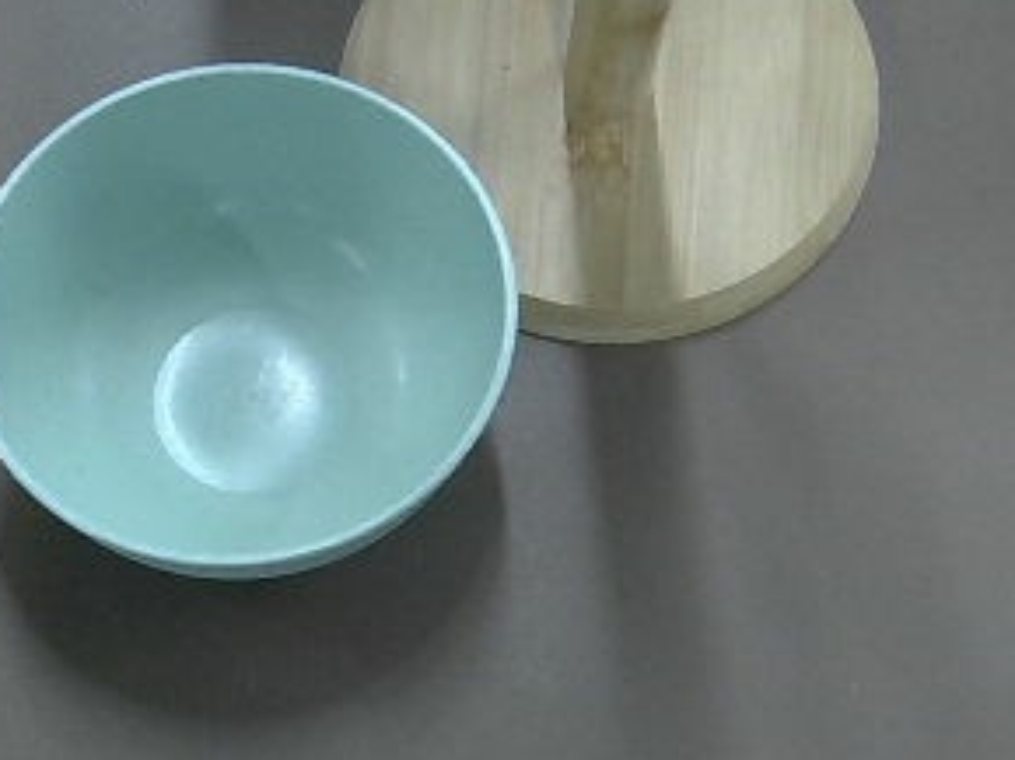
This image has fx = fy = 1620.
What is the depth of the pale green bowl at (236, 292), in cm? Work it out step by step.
Real size ~ 13.2 cm
Opposite edges: (48, 506), (427, 127)
Apparent size = sqrt((427 - 48)**2 + (506 - 127)**2) = 536 px
Distance from the camera = focal length * real size / apparent size = 1620 * 13.2 / 536 = 39.9 cm
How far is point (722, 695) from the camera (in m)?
0.409
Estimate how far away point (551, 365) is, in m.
0.438
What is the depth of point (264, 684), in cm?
41.7
